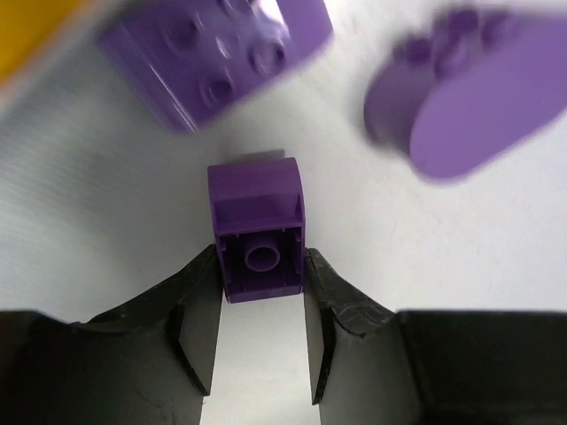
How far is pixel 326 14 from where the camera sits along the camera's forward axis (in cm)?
9.6

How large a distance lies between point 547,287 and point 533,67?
0.689 ft

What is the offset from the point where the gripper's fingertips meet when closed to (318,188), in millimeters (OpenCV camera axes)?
(23, -28, -4)

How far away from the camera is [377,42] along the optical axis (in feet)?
0.382

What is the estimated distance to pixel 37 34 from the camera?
0.065m

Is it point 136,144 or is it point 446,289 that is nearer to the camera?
point 136,144

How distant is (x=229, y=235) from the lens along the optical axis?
0.434 ft

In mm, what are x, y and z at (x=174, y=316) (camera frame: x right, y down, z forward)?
(-23, 23, 79)

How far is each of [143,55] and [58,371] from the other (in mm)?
73

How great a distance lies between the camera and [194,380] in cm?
9.4

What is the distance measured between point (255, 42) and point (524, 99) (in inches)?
3.31

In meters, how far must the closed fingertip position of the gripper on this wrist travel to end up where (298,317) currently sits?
0.061

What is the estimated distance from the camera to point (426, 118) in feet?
0.333

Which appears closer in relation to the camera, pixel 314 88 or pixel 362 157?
pixel 314 88

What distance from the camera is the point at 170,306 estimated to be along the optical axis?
0.269 ft

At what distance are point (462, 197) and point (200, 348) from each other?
0.141 meters

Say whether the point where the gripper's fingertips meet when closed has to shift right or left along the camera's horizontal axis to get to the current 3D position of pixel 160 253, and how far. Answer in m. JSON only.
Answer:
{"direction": "left", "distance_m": 0.043}

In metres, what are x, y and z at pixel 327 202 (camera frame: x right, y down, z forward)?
(0.022, -0.006, 0.151)

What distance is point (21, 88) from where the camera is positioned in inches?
3.87

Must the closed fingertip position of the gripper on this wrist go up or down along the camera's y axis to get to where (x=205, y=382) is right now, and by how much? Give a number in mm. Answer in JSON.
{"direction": "down", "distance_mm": 35}

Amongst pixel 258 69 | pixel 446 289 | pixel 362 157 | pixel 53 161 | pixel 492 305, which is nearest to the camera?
pixel 258 69

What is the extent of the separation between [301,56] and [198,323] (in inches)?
3.12

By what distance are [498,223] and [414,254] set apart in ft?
0.166

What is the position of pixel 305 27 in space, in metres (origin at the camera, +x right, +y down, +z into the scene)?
(0.007, -0.050, 0.091)

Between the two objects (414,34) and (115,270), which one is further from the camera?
(115,270)

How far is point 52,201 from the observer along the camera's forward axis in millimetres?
120

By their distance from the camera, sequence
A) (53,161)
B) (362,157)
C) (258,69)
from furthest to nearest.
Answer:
1. (362,157)
2. (53,161)
3. (258,69)
